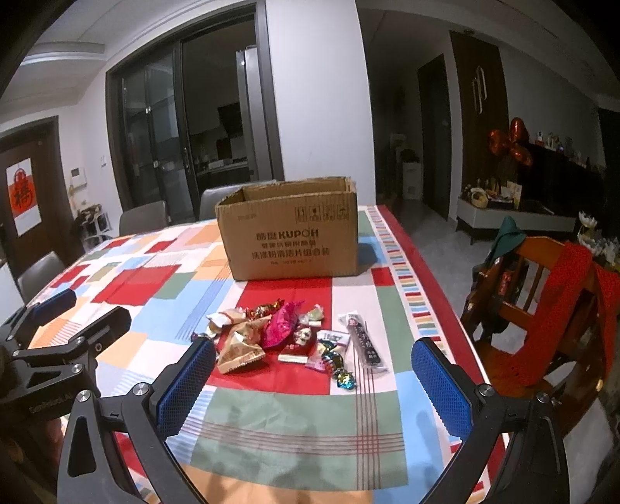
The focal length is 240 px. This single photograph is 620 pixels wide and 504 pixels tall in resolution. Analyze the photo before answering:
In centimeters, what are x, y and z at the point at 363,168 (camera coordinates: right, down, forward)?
(32.3, -64.0, 143.1)

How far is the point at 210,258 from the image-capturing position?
1.817 ft

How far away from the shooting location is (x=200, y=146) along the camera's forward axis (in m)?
3.44

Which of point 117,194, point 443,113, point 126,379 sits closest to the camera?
point 126,379

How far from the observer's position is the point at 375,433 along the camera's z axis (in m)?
0.18

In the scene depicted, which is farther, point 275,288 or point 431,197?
point 431,197

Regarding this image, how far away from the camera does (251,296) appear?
15.68 inches

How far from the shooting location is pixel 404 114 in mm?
3044

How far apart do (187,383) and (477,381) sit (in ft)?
0.91

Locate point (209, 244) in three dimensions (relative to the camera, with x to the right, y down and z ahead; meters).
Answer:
(-0.297, -0.063, 0.633)

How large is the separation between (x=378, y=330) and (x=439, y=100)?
317.6 cm

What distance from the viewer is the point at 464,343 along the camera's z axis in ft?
0.83

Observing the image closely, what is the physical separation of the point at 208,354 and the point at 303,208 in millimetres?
292

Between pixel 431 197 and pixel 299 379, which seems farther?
pixel 431 197

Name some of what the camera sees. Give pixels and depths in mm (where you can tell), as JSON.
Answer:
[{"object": "tan triangular packet", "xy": [238, 349], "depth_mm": 255}, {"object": "pink packet", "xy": [281, 328], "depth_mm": 275}, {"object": "long dark bar", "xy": [364, 341], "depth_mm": 267}, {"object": "red cloth", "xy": [543, 302]}]

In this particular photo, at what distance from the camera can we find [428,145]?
2.80m

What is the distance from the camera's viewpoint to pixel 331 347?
25.4 centimetres

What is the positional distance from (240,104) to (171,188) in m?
0.89
